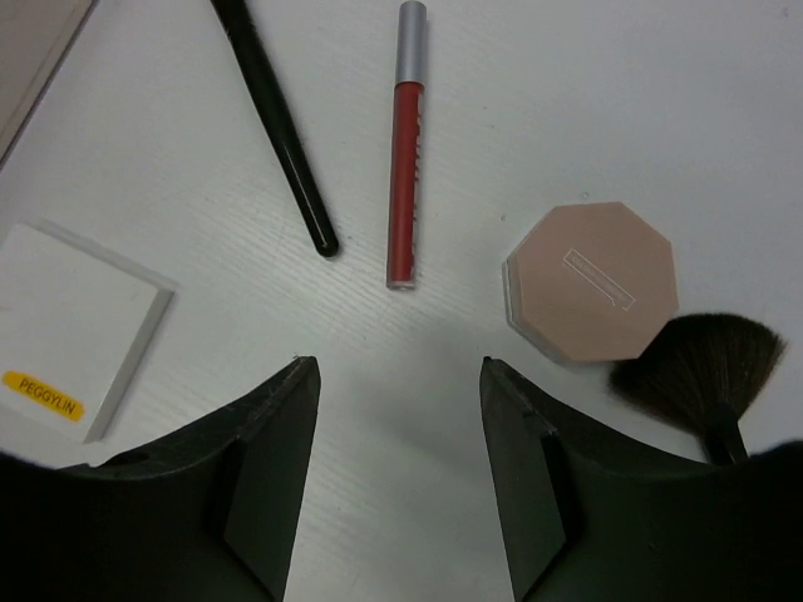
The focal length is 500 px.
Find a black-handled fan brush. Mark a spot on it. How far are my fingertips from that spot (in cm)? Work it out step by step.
Where the fingertips would meet: pixel (397, 368), depth ≈ 14.9 cm
Black-handled fan brush: pixel (698, 376), depth ≈ 20.4 cm
Ahead = object depth − fingertip depth = 20.4 − 14.9 = 5.5 cm
Right of the fingertips ≈ 12.5 cm
Down from the fingertips ≈ 1.2 cm
Straight-line distance = √(ahead² + right² + down²) = √(5.5² + 12.5² + 1.2²) = 13.7 cm
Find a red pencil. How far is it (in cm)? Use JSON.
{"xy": [410, 62], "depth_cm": 22.3}
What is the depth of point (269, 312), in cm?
22.5
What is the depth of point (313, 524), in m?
0.217
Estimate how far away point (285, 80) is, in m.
0.233
